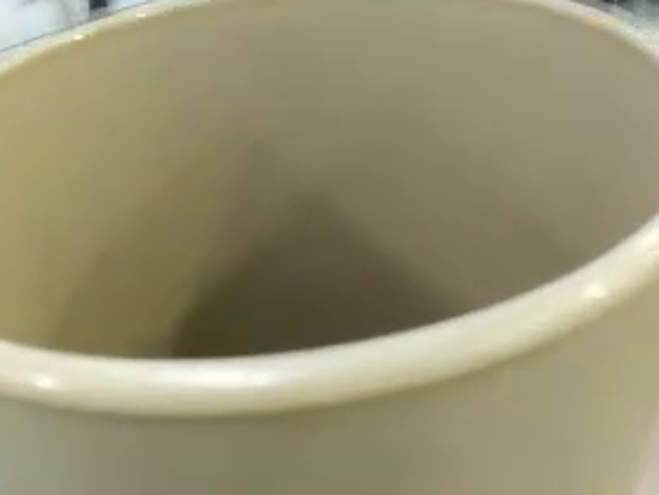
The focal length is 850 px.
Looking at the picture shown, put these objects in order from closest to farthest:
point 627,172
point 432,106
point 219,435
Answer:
point 219,435
point 627,172
point 432,106

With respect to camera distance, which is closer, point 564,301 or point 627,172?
point 564,301

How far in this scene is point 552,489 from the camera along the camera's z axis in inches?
2.47

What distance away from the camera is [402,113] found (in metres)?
0.113

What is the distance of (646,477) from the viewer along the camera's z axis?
44.6 cm

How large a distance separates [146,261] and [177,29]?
33 millimetres

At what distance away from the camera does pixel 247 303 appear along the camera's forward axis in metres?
0.129

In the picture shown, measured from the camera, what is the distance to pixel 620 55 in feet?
0.279

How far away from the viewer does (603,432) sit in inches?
2.51

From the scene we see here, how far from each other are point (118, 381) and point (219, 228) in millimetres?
73

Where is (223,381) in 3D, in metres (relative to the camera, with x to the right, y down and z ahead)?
(-0.006, 0.008, 0.050)

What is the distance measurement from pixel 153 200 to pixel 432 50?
43mm

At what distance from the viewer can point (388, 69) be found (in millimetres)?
111

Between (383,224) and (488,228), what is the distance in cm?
1.6

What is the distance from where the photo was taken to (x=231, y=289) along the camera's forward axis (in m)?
0.127

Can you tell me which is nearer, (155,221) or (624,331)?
(624,331)

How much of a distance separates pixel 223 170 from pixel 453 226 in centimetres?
3.3

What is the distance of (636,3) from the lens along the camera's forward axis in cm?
290.6

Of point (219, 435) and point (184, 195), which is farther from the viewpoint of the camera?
point (184, 195)

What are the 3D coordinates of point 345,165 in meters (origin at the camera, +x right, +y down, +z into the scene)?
(0.002, -0.012, 0.119)

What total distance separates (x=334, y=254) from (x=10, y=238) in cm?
4.8

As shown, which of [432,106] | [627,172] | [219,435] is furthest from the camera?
[432,106]

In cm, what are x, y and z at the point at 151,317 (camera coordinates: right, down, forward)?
(-2.6, 1.0, 12.1)
